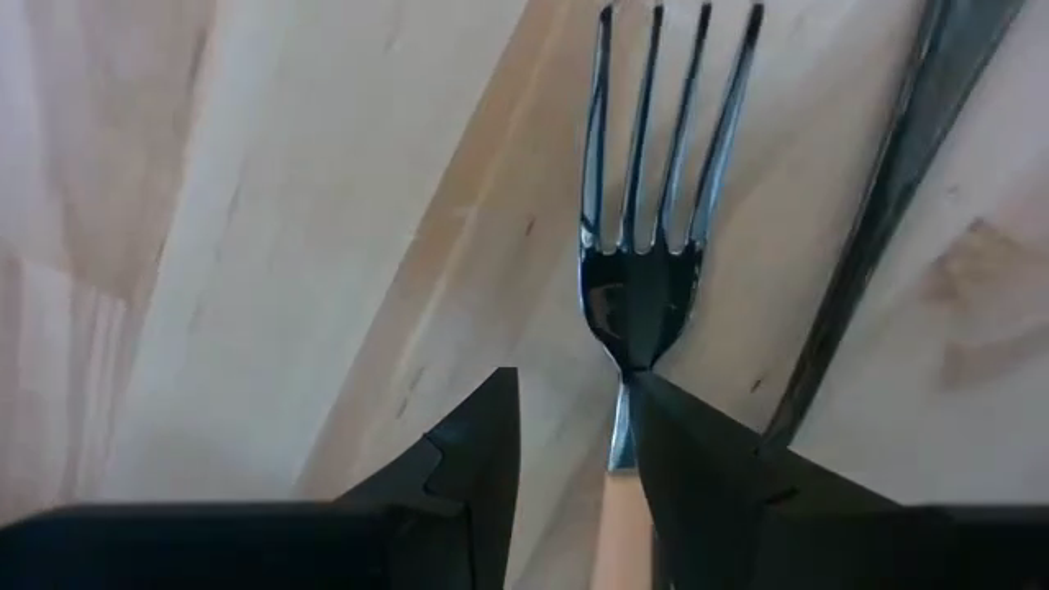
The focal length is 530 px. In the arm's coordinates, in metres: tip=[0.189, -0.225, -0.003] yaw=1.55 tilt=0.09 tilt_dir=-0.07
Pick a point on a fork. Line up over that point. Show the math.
Fork: at (640, 276)
Spot straight below the gripper: (575, 375)
Error right in the image ~ 0.011 m
Error up in the image ~ 0.024 m
Image right, in the arm's axes = (cos(yaw), sin(yaw)) = (cos(1.55), sin(1.55)) = (0.021, 1.000)
Image up, in the arm's axes = (-sin(yaw), cos(yaw)) = (-1.000, 0.021)
Move = error right * image right + error up * image up = 0.011 * (0.021, 1.000) + 0.024 * (-1.000, 0.021) = (-0.024, 0.012) m
Target = tip + move = (0.189, -0.225) + (-0.024, 0.012) = (0.165, -0.213) m
Distance to move = sqrt((-0.024)**2 + 0.012**2) = 0.027 m
Lined up to begin with (within 0.02 m)? 0.027 >= 0.02, so no
